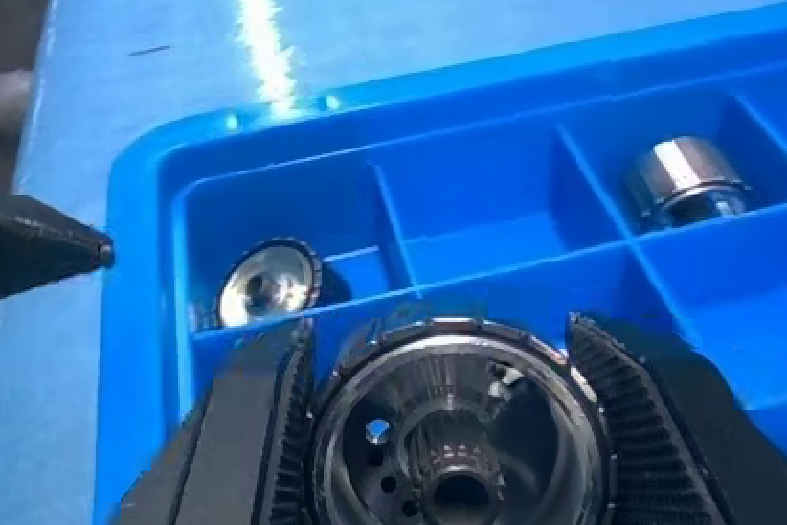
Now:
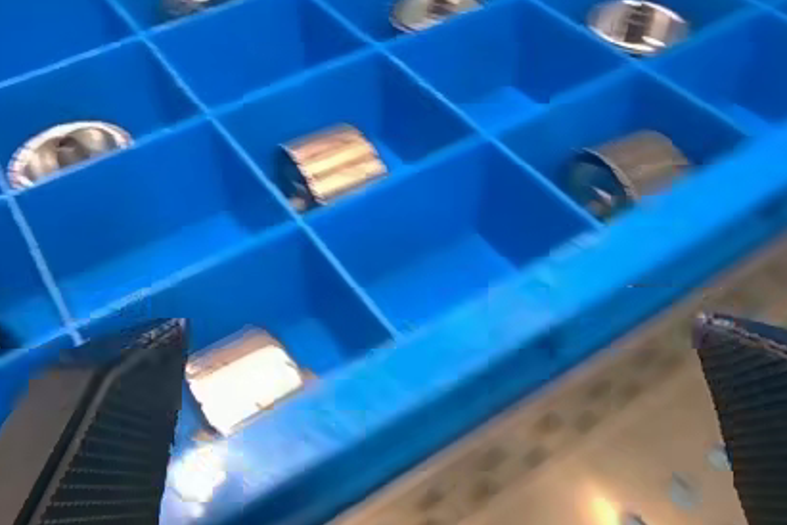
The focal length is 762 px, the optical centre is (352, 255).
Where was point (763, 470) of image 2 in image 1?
on the gripper
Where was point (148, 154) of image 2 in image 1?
hidden
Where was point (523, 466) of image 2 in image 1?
out of view
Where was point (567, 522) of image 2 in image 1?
out of view
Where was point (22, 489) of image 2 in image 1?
on the gripper
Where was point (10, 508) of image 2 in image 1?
on the gripper
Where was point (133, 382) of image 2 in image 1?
on the gripper
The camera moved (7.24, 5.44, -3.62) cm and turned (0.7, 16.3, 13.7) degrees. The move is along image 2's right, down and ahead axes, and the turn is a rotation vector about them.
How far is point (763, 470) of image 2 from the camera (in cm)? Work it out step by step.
Match in image 1: it moves with the camera, so can't triangulate
Estimated depth ~ 8.9 cm
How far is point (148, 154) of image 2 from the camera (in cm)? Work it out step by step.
Match in image 1: hidden, so can't triangulate
Estimated depth ~ 20.1 cm
